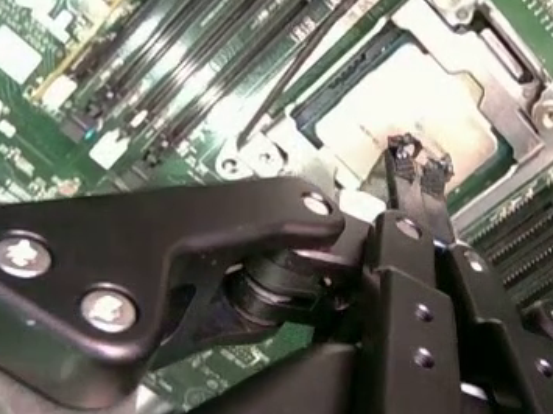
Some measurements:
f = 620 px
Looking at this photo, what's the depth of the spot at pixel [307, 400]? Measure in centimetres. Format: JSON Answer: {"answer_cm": 7.7}
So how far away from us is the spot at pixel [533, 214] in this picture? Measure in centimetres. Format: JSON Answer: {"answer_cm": 18.7}
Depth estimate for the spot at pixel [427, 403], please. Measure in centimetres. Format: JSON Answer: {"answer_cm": 7.4}
